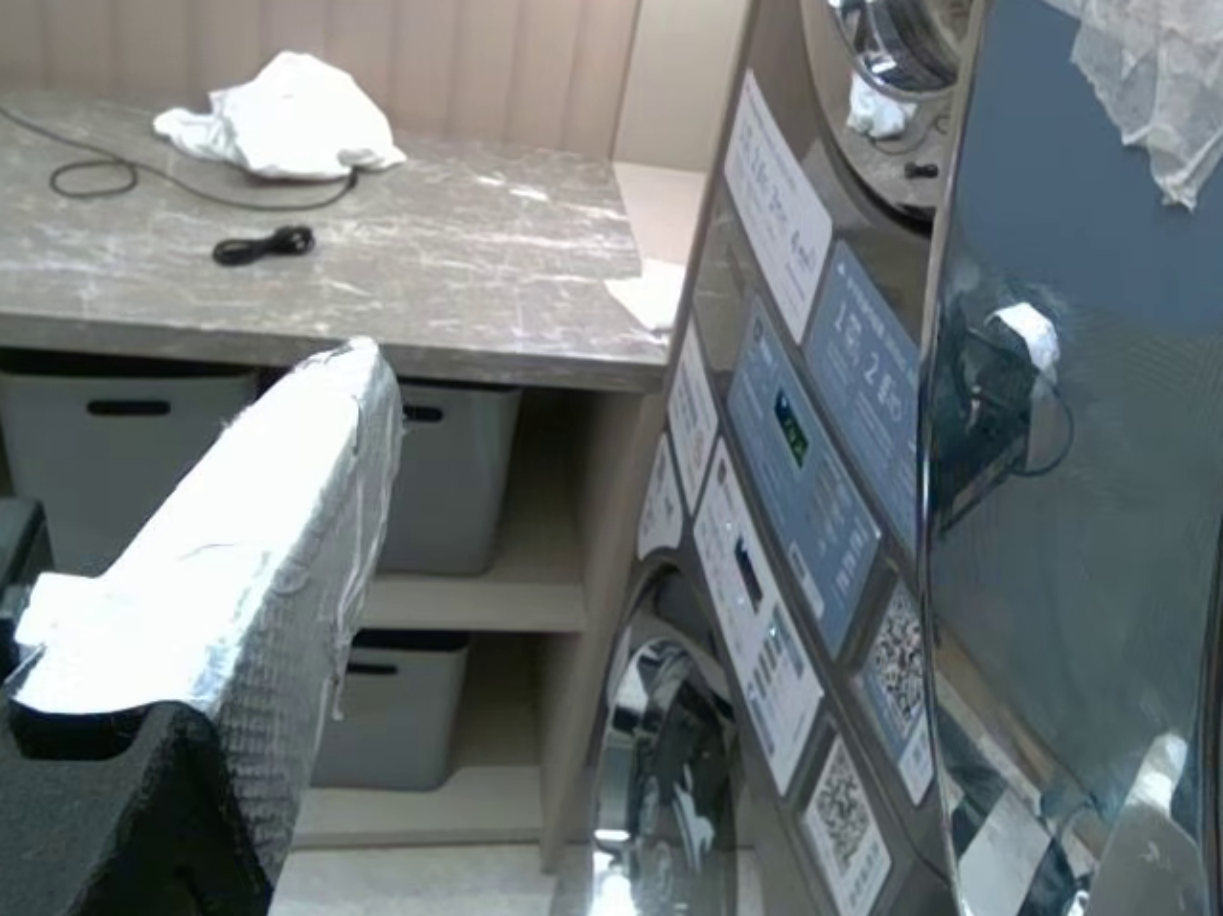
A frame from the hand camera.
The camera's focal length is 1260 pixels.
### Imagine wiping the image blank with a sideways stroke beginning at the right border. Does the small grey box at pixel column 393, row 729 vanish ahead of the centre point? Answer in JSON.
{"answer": "no"}

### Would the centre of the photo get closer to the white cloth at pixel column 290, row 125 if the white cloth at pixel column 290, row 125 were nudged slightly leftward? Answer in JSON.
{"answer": "no"}

